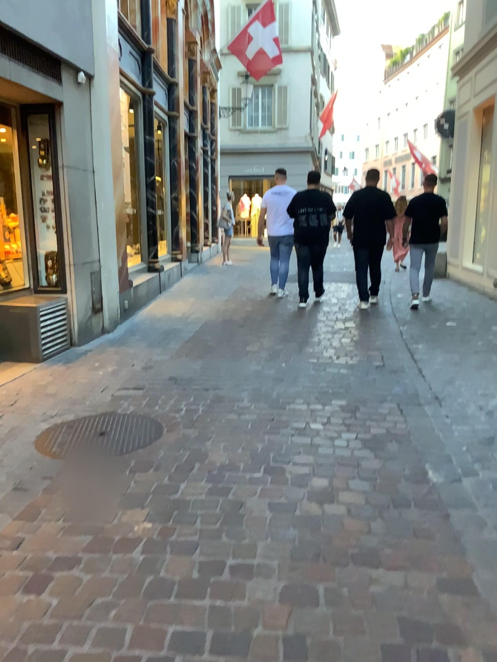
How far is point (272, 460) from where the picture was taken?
2.75 metres

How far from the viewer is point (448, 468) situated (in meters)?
2.68

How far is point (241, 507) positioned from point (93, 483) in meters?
0.74

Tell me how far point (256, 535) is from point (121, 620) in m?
0.61

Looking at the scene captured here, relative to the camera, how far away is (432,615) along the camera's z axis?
171 centimetres

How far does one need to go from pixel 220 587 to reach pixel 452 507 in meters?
1.10

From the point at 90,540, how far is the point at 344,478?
115 cm

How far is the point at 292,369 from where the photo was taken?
432 cm

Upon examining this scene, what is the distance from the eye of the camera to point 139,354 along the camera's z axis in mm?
4848

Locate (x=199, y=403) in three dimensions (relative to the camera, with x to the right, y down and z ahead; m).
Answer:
(-0.32, 0.52, 3.62)

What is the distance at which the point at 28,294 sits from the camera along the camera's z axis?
497 cm

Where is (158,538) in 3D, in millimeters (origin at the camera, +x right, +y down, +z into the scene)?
(-343, 821, 2107)

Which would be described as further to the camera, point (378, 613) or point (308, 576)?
point (308, 576)

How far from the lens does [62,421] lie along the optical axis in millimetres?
3377

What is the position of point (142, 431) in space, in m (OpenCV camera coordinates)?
(-0.61, 0.63, 3.18)

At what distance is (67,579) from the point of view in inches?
74.2

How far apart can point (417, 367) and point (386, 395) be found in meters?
0.78

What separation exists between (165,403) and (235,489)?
4.21ft

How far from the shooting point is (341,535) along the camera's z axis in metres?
2.12
